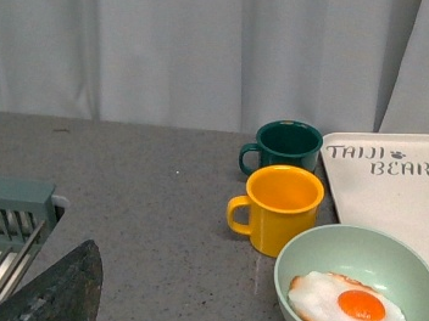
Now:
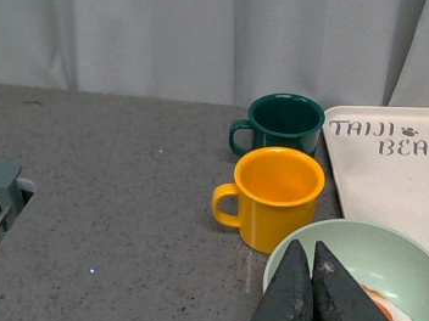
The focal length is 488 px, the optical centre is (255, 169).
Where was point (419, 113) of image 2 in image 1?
[407, 139]
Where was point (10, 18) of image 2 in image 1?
[44, 56]
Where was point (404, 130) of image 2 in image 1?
[393, 154]
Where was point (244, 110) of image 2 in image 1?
[251, 136]
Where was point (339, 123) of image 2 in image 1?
[335, 147]
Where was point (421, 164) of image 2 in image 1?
[408, 182]
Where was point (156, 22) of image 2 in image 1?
[173, 59]
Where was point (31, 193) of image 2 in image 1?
[63, 209]
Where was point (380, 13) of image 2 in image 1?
[369, 51]
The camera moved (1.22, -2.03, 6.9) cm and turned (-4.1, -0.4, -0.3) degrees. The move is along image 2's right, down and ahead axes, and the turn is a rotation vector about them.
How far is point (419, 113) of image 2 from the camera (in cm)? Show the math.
In image 1: (407, 139)
Lens distortion: small
With the camera's turn undone = (407, 139) rotated by (4.1, 0.4, 0.3) degrees = (412, 104)
Shift in y = 104 - 113 = -9 px, too small to triangulate
Depth by eye ≈ 61.4 cm
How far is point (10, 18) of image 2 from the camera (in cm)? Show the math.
In image 1: (44, 56)
Lens distortion: small
With the camera's turn undone = (44, 56) rotated by (4.1, 0.4, 0.3) degrees = (45, 18)
Shift in x = 45 - 10 = 35 px
Pixels from centre = 45 - 255 = -210 px
Depth = (focal length × move right - pixels from centre × move ahead) / shift = (488 × 1.22 - (-210) × 6.9) / 35 = (595.36 - (-1449)) / 35 = 2044.36 / 35 = 58.4 cm
